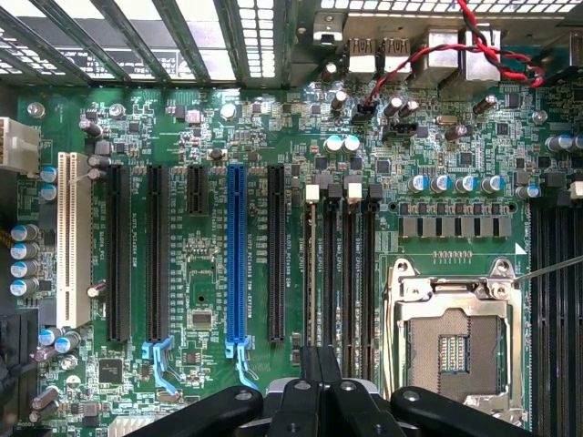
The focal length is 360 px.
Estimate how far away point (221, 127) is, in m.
0.19
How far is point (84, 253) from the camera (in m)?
0.18
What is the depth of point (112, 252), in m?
0.18
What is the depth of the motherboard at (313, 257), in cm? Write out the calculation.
Physical size ≈ 27.0 cm
Edge pixels: (19, 263), (530, 253)
Size in the image = √((530 − 19)² + (263 − 253)²) = 511 px
Distance = focal length × physical size ÷ size in the image = 360 × 27.0 ÷ 511 = 19.0 cm
